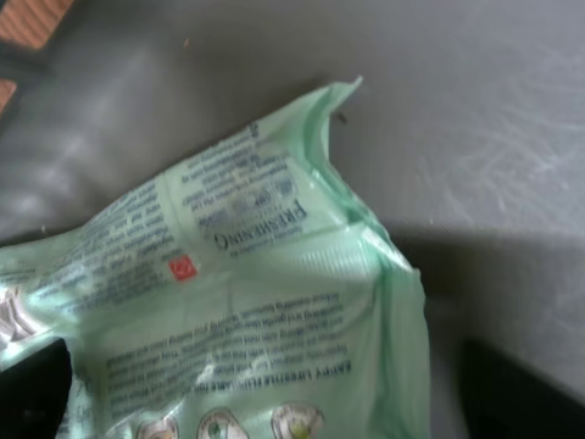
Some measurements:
EE-frame vertical error the teal packet: up by 1.7 centimeters
